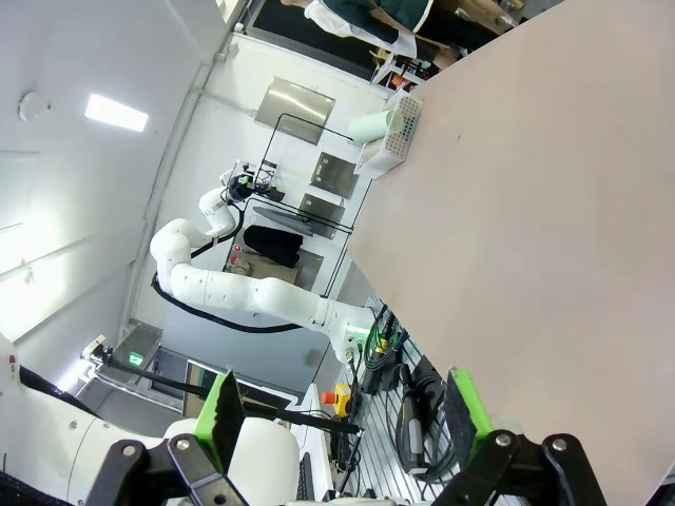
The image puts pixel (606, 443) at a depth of twenty-one centimetres.
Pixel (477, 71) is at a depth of sixty-eight centimetres.
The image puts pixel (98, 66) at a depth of one hundred seventy-seven centimetres.
